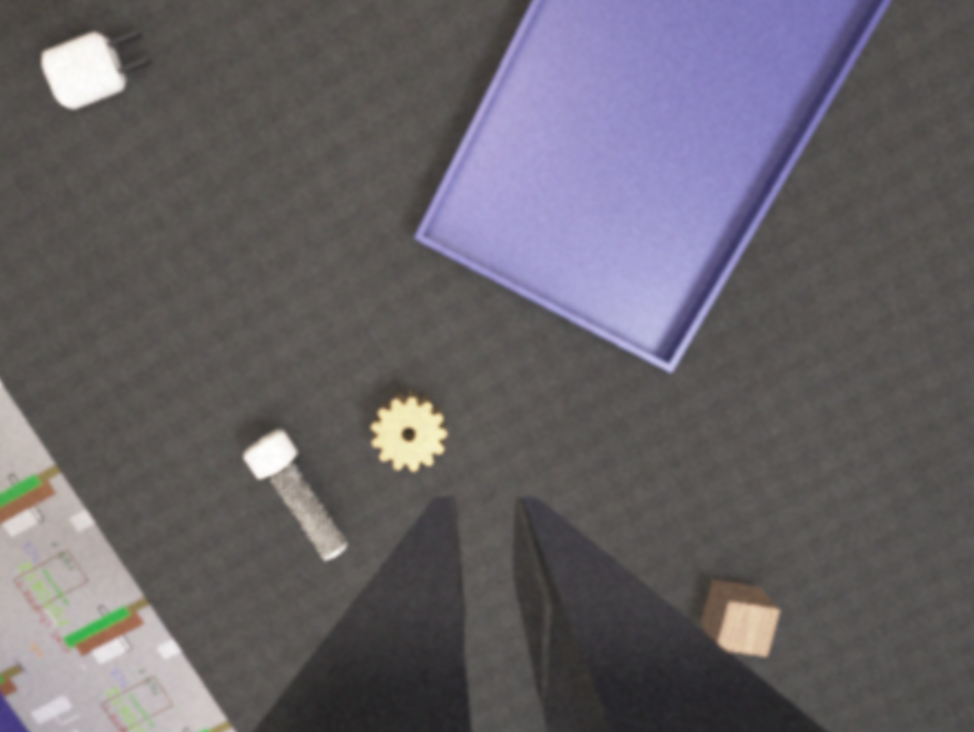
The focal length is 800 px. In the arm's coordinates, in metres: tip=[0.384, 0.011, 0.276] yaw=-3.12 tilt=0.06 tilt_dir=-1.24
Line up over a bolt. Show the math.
Bolt: at (294, 490)
Spot straight below the gripper: (457, 328)
Offset right in the picture: about -0.086 m
Offset up in the picture: about -0.085 m
Picture right, in the arm's axes = (cos(yaw), sin(yaw)) = (cos(-3.12), sin(-3.12)) = (-1.000, -0.022)
Picture up, in the arm's axes = (-sin(yaw), cos(yaw)) = (0.022, -1.000)
Move = offset right * picture right + offset up * picture up = -0.086 * (-1.000, -0.022) + (-0.085) * (0.022, -1.000) = (0.084, 0.087) m
Target = tip + move = (0.384, 0.011) + (0.084, 0.087) = (0.468, 0.098) m
Length of the move = sqrt(0.084^2 + 0.087^2) = 0.121 m
Lined up before the move (within 0.02 m)? 0.121 >= 0.02, so no
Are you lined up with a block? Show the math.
Block: at (739, 617)
Spot straight below the gripper: (457, 328)
Offset right in the picture: about 0.152 m
Offset up in the picture: about -0.150 m
Picture right, in the arm's axes = (cos(yaw), sin(yaw)) = (cos(-3.12), sin(-3.12)) = (-1.000, -0.022)
Picture up, in the arm's axes = (-sin(yaw), cos(yaw)) = (0.022, -1.000)
Move = offset right * picture right + offset up * picture up = 0.152 * (-1.000, -0.022) + (-0.150) * (0.022, -1.000) = (-0.155, 0.147) m
Target = tip + move = (0.384, 0.011) + (-0.155, 0.147) = (0.229, 0.158) m
Length of the move = sqrt((-0.155)^2 + 0.147^2) = 0.214 m
Lined up (within 0.02 m)? 0.214 >= 0.02, so no
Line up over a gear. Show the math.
Gear: at (403, 439)
Spot straight below the gripper: (457, 328)
Offset right in the picture: about -0.028 m
Offset up in the picture: about -0.055 m
Picture right, in the arm's axes = (cos(yaw), sin(yaw)) = (cos(-3.12), sin(-3.12)) = (-1.000, -0.022)
Picture up, in the arm's axes = (-sin(yaw), cos(yaw)) = (0.022, -1.000)
Move = offset right * picture right + offset up * picture up = -0.028 * (-1.000, -0.022) + (-0.055) * (0.022, -1.000) = (0.027, 0.056) m
Target = tip + move = (0.384, 0.011) + (0.027, 0.056) = (0.411, 0.067) m
Length of the move = sqrt(0.027^2 + 0.056^2) = 0.062 m
Lined up before the move (within 0.02 m)? 0.062 >= 0.02, so no
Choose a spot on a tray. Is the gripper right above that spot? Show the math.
Tray: at (645, 143)
Spot straight below the gripper: (457, 328)
Offset right in the picture: about 0.093 m
Offset up in the picture: about 0.094 m
Picture right, in the arm's axes = (cos(yaw), sin(yaw)) = (cos(-3.12), sin(-3.12)) = (-1.000, -0.022)
Picture up, in the arm's axes = (-sin(yaw), cos(yaw)) = (0.022, -1.000)
Move = offset right * picture right + offset up * picture up = 0.093 * (-1.000, -0.022) + 0.094 * (0.022, -1.000) = (-0.091, -0.096) m
Target = tip + move = (0.384, 0.011) + (-0.091, -0.096) = (0.293, -0.085) m
Length of the move = sqrt((-0.091)^2 + (-0.096)^2) = 0.132 m
Lined up (within 0.02 m)? 0.132 >= 0.02, so no
